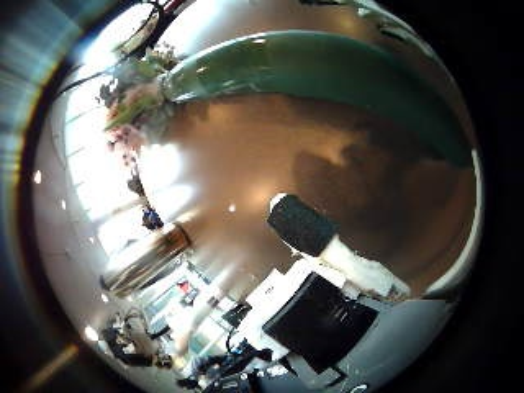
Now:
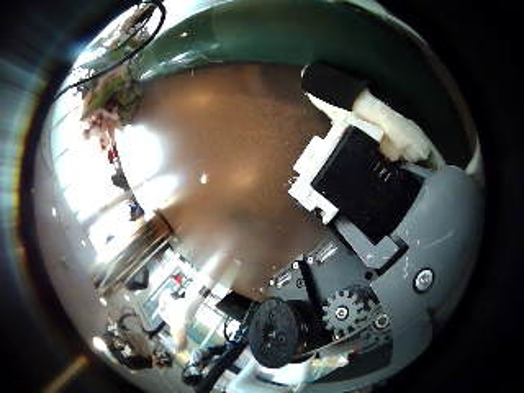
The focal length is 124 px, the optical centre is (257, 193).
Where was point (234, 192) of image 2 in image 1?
[257, 218]
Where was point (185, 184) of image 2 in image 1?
[211, 205]
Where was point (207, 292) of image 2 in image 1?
[216, 303]
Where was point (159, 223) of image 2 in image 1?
[179, 235]
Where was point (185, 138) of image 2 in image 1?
[215, 169]
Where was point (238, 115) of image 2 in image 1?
[264, 159]
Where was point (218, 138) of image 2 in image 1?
[246, 174]
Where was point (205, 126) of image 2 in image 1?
[235, 163]
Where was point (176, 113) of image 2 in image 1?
[207, 146]
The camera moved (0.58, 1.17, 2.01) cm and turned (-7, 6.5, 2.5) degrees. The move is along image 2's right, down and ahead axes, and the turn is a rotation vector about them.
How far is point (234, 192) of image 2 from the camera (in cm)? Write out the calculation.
Match in image 1: (257, 218)
Lens distortion: small
Corrected for the turn = (257, 218) rotated by (7, -6.5, -2.5) degrees = (244, 203)
Disparity in y = 203 - 192 = 11 px
Pixels from centre = 203 - 193 = 10 px
Depth = (focal length * move down - pixels from centre * move ahead) / disparity = (124 * 1.17 - 10 * 2.01) / 11 = (145.08 - 20.1) / 11 = 124.98 / 11 = 11.4 cm
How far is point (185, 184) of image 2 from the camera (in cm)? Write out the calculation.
Match in image 1: (211, 205)
Lens distortion: too large to triangulate
Depth by eye ≈ 13.6 cm
